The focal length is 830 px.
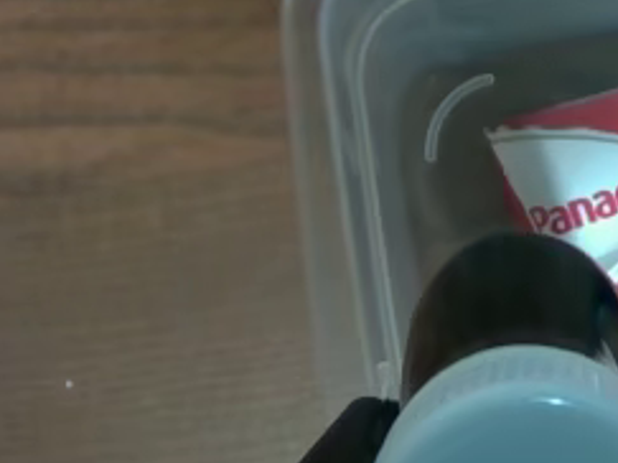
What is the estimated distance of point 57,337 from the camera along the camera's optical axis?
0.850 ft

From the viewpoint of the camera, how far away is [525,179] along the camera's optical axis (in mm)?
201

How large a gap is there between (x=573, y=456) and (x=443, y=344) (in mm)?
23

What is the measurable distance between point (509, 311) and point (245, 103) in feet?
0.572

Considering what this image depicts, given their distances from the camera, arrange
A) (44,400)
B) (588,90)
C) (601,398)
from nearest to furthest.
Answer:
(601,398) < (588,90) < (44,400)

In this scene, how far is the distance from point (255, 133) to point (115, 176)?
4.1 centimetres

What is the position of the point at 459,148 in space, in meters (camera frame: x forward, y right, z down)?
(0.238, 0.044, -0.024)

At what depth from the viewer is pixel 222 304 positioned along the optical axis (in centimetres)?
25.1

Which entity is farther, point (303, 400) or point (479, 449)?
point (303, 400)

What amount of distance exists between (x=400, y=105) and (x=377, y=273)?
0.161 ft

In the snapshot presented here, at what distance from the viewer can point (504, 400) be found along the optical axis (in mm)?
66

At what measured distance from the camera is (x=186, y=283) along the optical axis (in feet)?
0.829

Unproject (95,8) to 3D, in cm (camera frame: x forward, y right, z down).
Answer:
(25.8, -6.1, -6.6)

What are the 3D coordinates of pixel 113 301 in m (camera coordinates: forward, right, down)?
(0.256, -0.053, 0.019)

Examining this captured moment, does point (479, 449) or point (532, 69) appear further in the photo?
point (532, 69)

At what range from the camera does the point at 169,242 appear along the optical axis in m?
0.254

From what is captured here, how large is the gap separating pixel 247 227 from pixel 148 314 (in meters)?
0.037

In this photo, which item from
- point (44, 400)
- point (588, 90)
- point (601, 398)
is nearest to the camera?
point (601, 398)

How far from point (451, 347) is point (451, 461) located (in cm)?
1.9

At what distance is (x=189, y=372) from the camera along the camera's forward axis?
9.94 inches

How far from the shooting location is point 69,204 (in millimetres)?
259

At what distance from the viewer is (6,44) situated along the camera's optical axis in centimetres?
26.3

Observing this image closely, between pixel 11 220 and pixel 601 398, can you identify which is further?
pixel 11 220
